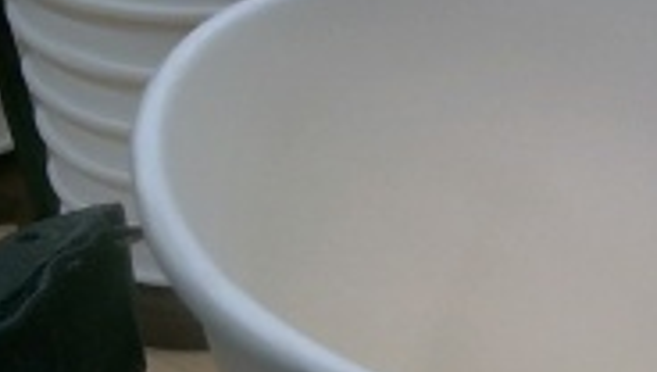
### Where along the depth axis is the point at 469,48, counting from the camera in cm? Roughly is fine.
10 centimeters

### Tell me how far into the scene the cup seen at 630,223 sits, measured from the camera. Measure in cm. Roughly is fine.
10 centimeters

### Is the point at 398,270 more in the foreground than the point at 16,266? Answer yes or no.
No

